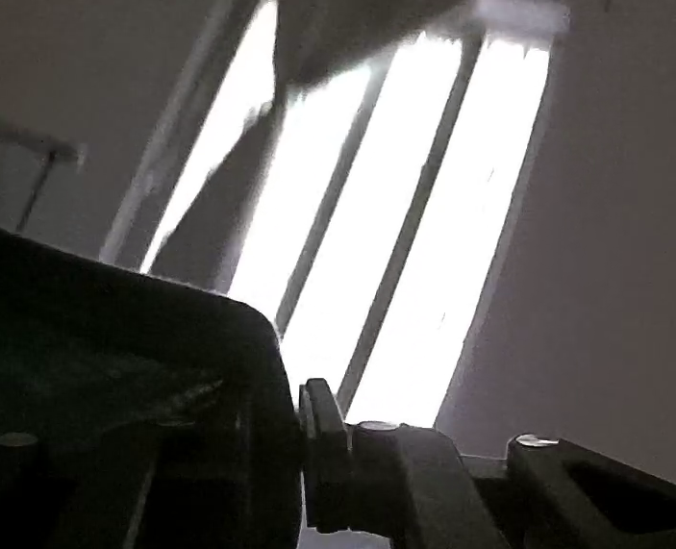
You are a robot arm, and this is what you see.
(1) Find the distance between the spot at pixel [415, 112] and the camera.
1. 2.42m
2. 3.39m
3. 1.73m
4. 1.23m
Solution: 3
(2) Find the distance between the spot at pixel [630, 379] and the camera.
1. 2.35m
2. 1.34m
Solution: 2
(3) Find the distance between the spot at pixel [460, 195] and the camera.
1. 1.66m
2. 0.85m
Solution: 1
(4) Find the distance between the spot at pixel [29, 61] and the camera.
1. 3.23m
2. 1.96m
Solution: 2
(5) Find the distance between the spot at pixel [569, 168] and the camera.
1. 1.48m
2. 0.93m
Solution: 1
(6) Find the distance between the spot at pixel [491, 178] and the camera.
1. 1.65m
2. 2.95m
3. 0.92m
Solution: 1
(7) Along the viewing direction, how far away is the spot at pixel [202, 161]?
1. 0.45m
2. 0.90m
3. 1.79m
Solution: 3
